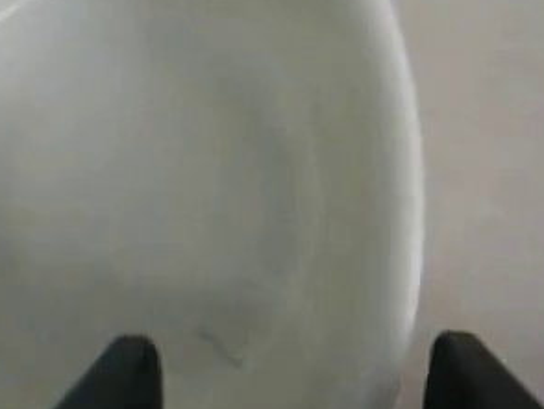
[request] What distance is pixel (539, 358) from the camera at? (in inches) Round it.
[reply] 5 inches
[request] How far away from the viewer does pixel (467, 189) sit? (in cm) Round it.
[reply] 14 centimeters
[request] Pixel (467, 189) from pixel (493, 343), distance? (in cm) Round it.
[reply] 2 centimeters
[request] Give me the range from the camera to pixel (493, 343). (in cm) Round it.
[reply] 13 centimeters
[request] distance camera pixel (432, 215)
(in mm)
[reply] 137 millimeters
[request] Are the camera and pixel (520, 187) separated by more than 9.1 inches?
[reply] no
